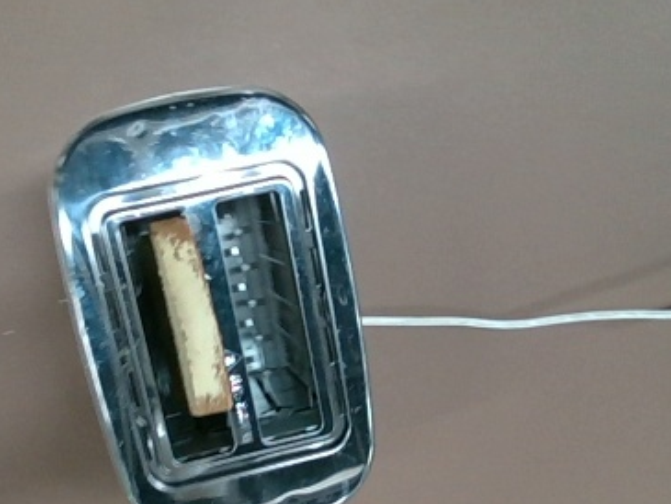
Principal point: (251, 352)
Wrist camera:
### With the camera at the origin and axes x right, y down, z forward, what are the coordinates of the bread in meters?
-0.033, -0.021, 0.379

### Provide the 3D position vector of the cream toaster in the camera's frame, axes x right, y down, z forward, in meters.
-0.021, -0.096, 0.368

